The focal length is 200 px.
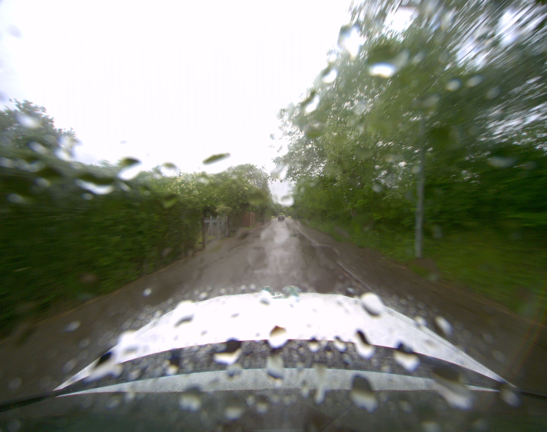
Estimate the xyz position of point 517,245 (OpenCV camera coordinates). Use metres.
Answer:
(4.25, 0.54, 3.63)

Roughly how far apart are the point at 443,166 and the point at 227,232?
1188 cm

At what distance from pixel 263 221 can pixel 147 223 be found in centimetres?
3130

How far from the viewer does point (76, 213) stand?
11.1 ft

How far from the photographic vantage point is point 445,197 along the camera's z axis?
16.3ft

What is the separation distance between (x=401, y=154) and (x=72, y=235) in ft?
26.3

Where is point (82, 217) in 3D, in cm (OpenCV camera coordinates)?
(-327, 4, 344)

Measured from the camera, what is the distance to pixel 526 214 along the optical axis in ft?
10.6

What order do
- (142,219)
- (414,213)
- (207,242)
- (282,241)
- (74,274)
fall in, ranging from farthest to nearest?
(282,241) → (207,242) → (414,213) → (142,219) → (74,274)

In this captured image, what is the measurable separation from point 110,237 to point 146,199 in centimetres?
141

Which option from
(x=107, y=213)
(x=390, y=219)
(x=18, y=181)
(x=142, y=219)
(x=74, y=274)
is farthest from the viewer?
(x=390, y=219)

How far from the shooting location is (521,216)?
3.14 metres

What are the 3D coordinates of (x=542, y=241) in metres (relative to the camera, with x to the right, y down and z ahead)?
(4.41, 0.44, 3.40)

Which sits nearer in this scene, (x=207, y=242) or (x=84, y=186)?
(x=84, y=186)

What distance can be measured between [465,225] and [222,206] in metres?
12.5

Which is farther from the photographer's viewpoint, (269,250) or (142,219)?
(269,250)

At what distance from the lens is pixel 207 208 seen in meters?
17.6

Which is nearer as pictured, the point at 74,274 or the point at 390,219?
the point at 74,274

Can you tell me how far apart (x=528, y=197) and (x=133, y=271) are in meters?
7.94

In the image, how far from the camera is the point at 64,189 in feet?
10.4

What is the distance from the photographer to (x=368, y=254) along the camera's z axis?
23.2ft

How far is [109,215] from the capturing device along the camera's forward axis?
396cm

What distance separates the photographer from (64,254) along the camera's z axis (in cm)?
320
